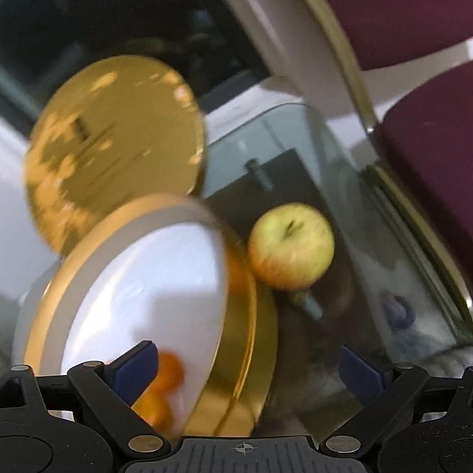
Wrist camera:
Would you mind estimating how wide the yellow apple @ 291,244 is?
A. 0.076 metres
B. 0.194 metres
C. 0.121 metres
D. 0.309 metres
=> A
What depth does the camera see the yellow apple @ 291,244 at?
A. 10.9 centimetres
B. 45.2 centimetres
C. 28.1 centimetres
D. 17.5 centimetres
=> C
